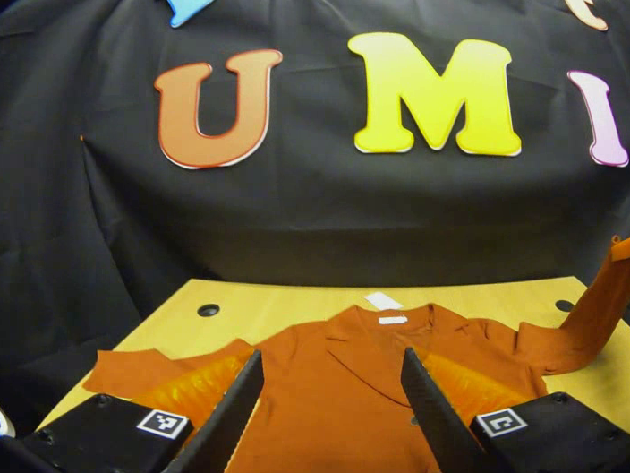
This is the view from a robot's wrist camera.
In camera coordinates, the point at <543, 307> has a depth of 18.9 inches.
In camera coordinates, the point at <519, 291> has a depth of 21.9 inches.
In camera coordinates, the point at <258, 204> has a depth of 24.0 inches.
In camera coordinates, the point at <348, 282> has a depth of 26.5 inches.
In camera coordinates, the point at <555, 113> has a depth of 15.9 inches.
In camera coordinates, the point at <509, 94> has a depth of 16.8 inches.
